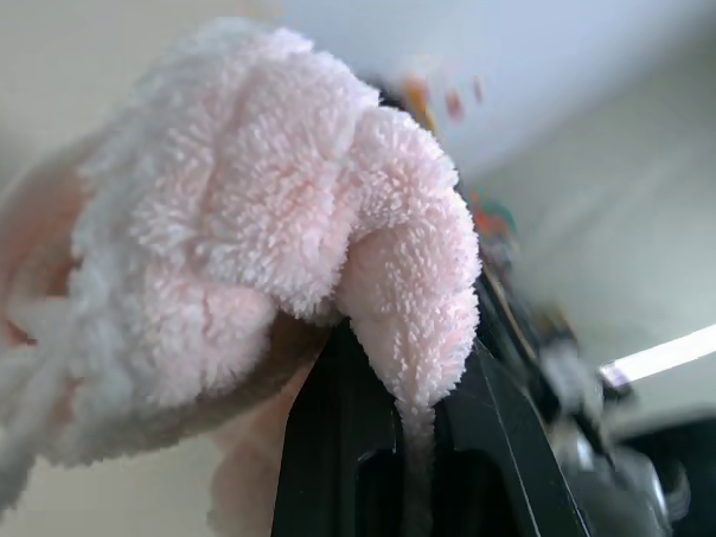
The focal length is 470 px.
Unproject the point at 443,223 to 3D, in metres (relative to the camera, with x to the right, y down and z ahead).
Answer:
(0.012, -0.006, 0.064)

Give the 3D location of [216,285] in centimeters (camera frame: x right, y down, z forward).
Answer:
(-1.8, 0.2, 6.0)

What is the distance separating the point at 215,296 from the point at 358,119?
30 millimetres

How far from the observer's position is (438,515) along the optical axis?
0.06 metres

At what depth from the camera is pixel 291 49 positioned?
65mm

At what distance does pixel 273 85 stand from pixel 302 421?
0.04 meters

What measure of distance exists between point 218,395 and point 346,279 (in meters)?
0.03

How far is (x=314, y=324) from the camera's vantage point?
0.07 meters

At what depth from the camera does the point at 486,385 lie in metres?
0.07

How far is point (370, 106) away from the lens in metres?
0.07

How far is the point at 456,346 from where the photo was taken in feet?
0.21

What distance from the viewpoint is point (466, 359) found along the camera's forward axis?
0.07 meters

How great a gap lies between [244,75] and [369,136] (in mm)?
18

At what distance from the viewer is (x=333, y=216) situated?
0.06 m

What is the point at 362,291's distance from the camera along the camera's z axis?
6.6cm

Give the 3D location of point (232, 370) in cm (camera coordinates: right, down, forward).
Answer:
(-1.8, 1.5, 6.8)

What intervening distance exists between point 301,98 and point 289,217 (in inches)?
0.63
